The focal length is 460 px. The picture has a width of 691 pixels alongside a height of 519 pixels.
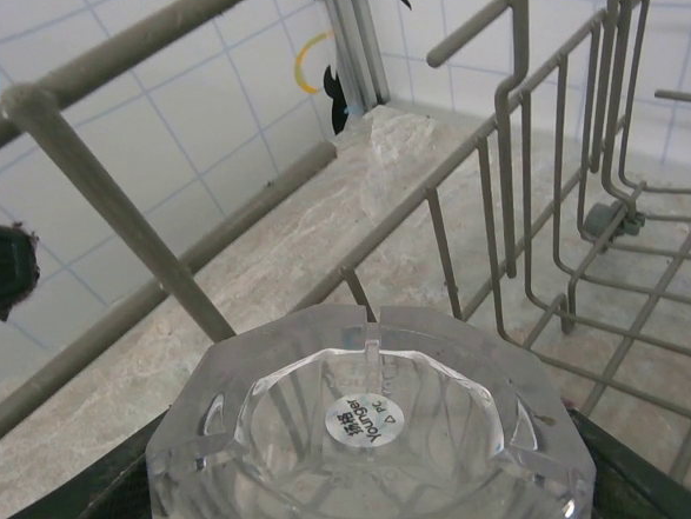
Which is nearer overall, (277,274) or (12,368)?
(277,274)

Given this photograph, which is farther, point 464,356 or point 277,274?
point 277,274

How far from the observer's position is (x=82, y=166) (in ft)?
0.219

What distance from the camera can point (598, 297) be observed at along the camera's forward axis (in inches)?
11.20

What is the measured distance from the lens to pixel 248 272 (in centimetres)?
39.8

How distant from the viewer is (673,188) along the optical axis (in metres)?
0.306

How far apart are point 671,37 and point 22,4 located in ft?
1.555

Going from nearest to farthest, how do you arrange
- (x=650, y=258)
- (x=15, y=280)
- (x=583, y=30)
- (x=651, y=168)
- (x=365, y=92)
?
(x=15, y=280), (x=583, y=30), (x=650, y=258), (x=651, y=168), (x=365, y=92)

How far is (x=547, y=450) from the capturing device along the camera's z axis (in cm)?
7.3

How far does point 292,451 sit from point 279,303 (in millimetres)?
281

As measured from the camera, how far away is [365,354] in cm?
9.4

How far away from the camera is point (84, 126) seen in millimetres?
404

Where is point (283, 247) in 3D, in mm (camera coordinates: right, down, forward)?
(-55, -10, 408)

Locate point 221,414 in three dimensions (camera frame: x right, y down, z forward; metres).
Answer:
(-0.021, 0.027, 0.080)

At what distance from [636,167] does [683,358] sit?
0.186 metres

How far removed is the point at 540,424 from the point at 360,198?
358mm

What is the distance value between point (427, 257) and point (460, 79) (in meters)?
0.236

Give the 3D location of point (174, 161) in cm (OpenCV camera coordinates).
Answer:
(-17.3, -9.9, 47.0)

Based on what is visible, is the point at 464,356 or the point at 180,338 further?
the point at 180,338

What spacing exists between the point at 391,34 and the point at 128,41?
1.646 ft

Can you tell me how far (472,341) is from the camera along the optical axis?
0.094 m

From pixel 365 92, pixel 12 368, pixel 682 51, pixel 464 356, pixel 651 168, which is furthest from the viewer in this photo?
pixel 365 92

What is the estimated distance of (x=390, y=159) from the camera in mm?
456
